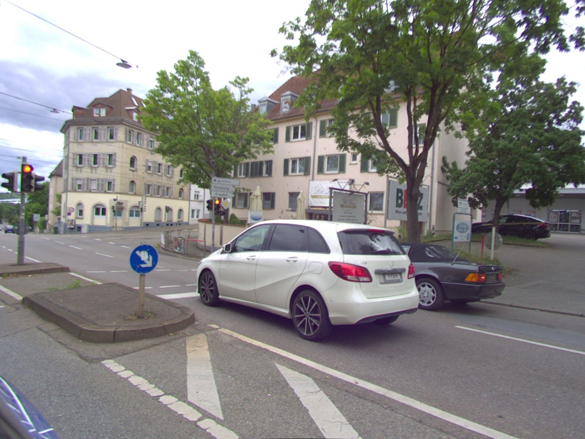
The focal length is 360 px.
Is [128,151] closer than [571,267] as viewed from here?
No

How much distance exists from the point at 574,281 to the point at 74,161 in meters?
52.4

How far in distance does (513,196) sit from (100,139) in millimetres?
45639

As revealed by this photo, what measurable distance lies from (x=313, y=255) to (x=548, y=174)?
19021 mm

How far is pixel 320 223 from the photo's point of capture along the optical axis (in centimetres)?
2949

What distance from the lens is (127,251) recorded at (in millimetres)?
27669

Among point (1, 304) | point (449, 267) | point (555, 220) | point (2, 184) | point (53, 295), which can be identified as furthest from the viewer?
point (555, 220)

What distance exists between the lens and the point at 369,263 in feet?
14.6

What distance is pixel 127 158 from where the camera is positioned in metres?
46.3

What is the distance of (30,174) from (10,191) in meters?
0.77

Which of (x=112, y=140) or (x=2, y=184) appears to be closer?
(x=2, y=184)

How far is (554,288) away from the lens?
961cm

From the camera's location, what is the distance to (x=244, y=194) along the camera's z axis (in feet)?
103

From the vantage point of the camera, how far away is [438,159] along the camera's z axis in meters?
23.1

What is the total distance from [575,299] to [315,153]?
23.1 meters

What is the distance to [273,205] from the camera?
33.2m

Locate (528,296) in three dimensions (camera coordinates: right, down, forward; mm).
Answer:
(5979, 1891, 9051)

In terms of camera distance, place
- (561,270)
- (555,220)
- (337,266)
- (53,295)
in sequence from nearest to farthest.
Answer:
(337,266)
(53,295)
(561,270)
(555,220)

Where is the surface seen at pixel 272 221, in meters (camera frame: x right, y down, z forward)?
(-1.82, 0.20, 33.21)

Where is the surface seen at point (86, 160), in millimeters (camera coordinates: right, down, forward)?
(-25901, -7260, 46898)

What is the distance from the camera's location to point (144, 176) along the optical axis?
4938 cm

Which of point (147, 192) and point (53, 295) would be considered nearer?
point (53, 295)

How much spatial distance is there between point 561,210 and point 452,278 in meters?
46.7
